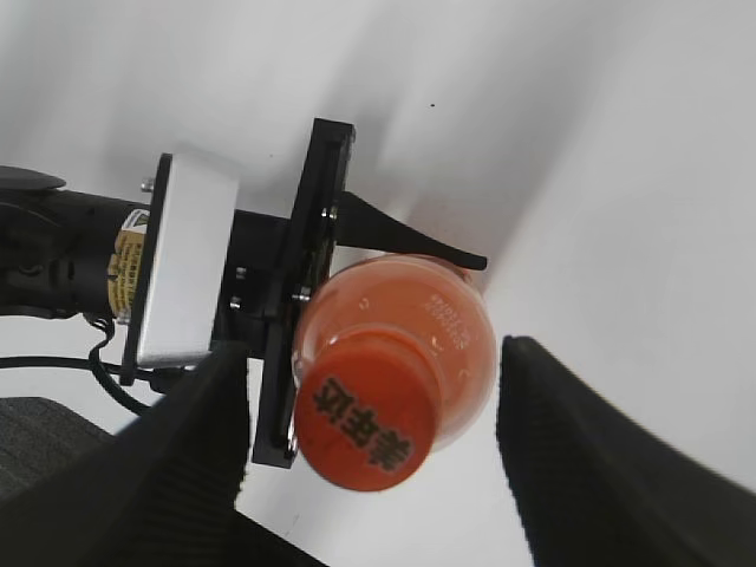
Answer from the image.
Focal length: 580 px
The estimated width of the orange cap seen at column 369, row 398 is 3 centimetres.
Depth-wise, of the label seen at column 124, row 265 and the bottle seen at column 395, row 353, the nearer is the bottle.
The orange cap seen at column 369, row 398 lies at roughly 11 centimetres from the camera.
The vector from the orange cap seen at column 369, row 398 to the bottle seen at column 395, row 353 has a length of 1 centimetre.
